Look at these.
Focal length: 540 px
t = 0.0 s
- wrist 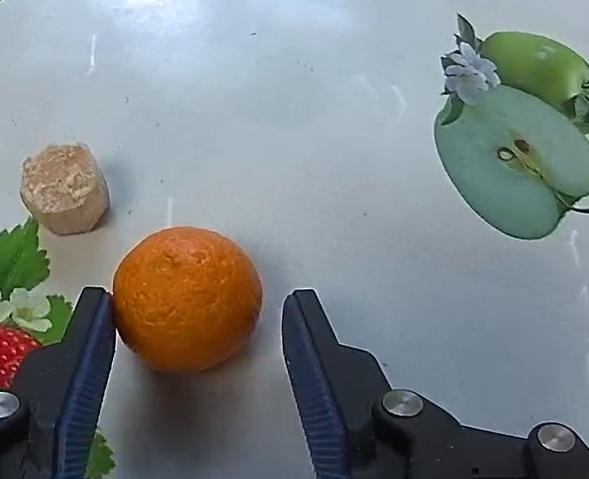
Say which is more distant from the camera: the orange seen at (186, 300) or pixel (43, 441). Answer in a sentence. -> The orange seen at (186, 300) is deeper.
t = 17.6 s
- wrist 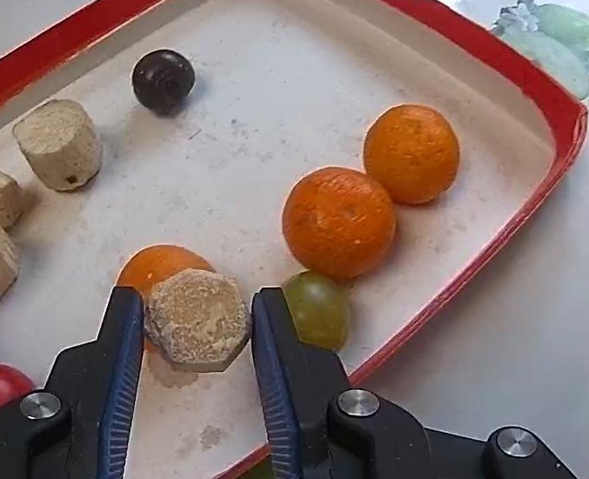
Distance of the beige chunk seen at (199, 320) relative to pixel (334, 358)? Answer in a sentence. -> It's about 32 millimetres.
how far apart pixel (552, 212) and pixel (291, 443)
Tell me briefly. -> Around 157 millimetres, point to point.
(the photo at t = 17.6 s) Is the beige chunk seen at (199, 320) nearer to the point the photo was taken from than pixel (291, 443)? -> No.
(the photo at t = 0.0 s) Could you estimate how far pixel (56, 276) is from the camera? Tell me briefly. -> 143 millimetres from the camera.
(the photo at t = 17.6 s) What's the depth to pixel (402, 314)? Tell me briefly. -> Roughly 178 millimetres from the viewpoint.
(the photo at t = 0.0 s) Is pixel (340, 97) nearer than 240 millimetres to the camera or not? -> Yes.
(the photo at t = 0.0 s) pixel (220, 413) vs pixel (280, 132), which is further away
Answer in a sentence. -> The more distant is pixel (280, 132).
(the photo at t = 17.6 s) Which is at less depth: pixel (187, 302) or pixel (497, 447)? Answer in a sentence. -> Pixel (497, 447) is nearer the lens.
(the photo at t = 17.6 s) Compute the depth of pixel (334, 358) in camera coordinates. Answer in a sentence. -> Its depth is about 101 millimetres.
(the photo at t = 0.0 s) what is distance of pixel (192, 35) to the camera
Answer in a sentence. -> Its depth is about 185 millimetres.
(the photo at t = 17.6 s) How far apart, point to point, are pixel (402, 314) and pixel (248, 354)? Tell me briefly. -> Just about 53 millimetres.
